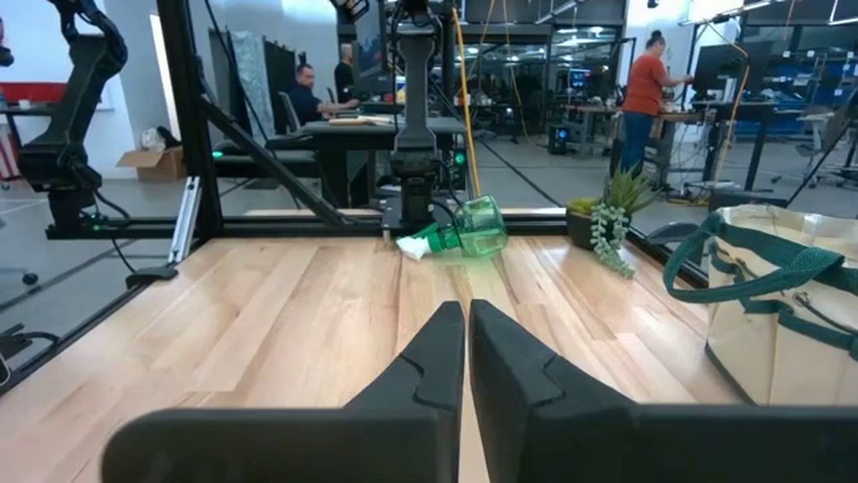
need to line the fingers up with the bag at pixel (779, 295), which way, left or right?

Looks like right.

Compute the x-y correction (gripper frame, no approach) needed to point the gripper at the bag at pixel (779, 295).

It's 231 millimetres right and 80 millimetres down.

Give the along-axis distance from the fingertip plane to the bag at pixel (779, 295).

Around 167 millimetres forward.

